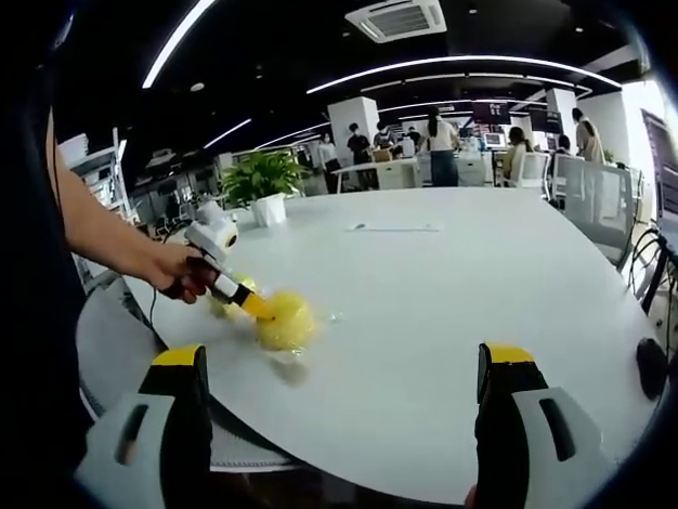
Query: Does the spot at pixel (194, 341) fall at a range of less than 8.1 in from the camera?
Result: nope
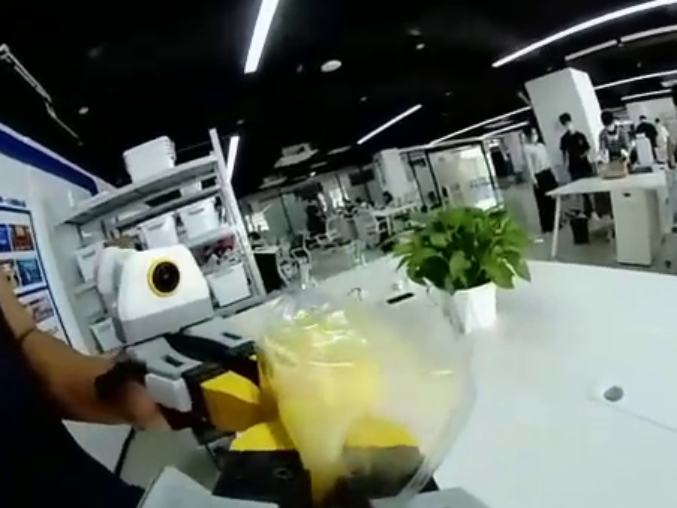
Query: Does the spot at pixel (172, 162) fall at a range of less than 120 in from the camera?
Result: yep
